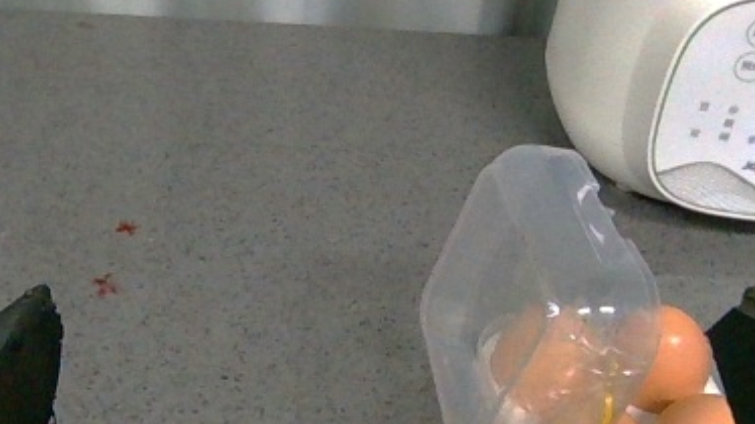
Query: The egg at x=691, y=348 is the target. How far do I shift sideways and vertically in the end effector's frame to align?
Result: right 14.0 centimeters and down 15.8 centimeters
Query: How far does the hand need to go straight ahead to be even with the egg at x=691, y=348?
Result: approximately 15.7 centimeters
